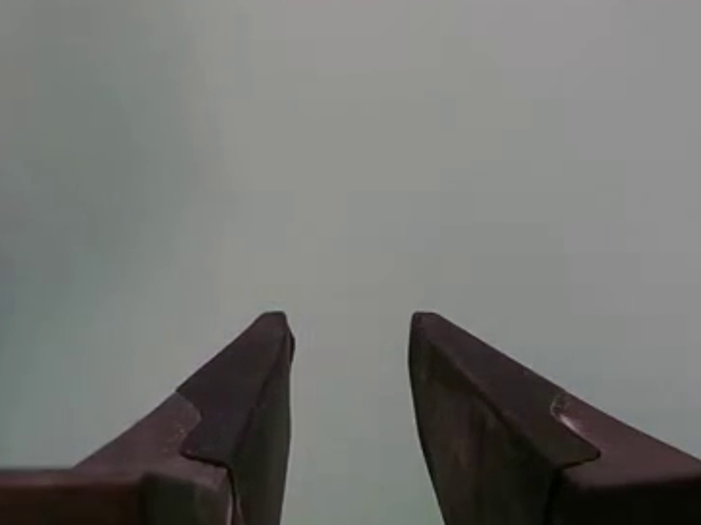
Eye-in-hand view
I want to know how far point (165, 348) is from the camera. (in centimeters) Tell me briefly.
20.4 centimetres or so.
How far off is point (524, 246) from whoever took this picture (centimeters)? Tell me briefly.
About 21.7 centimetres from the camera.
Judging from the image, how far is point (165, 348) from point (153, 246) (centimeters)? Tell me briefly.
It's about 3.8 centimetres.
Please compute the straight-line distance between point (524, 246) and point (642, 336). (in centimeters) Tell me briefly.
I'd say 4.5 centimetres.
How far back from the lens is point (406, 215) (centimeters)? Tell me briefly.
It's roughly 22.2 centimetres from the lens.
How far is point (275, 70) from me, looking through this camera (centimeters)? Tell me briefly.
I'd say 24.6 centimetres.
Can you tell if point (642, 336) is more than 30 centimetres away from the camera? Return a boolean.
false
